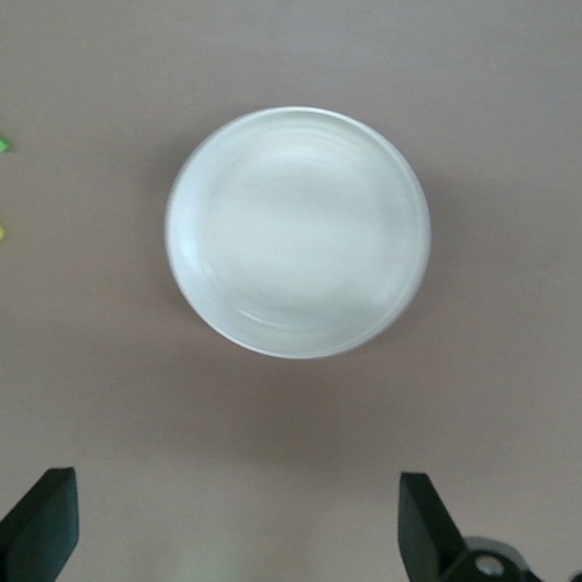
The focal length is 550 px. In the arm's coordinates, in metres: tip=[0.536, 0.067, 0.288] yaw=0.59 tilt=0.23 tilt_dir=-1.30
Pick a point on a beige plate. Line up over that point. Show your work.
Beige plate: pixel (298, 232)
Going straight down, the gripper lands at: (287, 241)
Error right in the picture ≈ 0.009 m
Error up in the picture ≈ 0.007 m
Picture right, in the arm's axes = (cos(yaw), sin(yaw)) = (cos(0.59), sin(0.59)) = (0.831, 0.556)
Picture up, in the arm's axes = (-sin(yaw), cos(yaw)) = (-0.556, 0.831)
Move = error right × picture right + error up × picture up = 0.009 × (0.831, 0.556) + 0.007 × (-0.556, 0.831) = (0.004, 0.011) m
New position = tip + move = (0.536, 0.067) + (0.004, 0.011) = (0.540, 0.078) m
Length of the move = √(0.004² + 0.011²) = 0.012 m
Lined up already (within 0.02 m)? 0.012 < 0.02, so yes
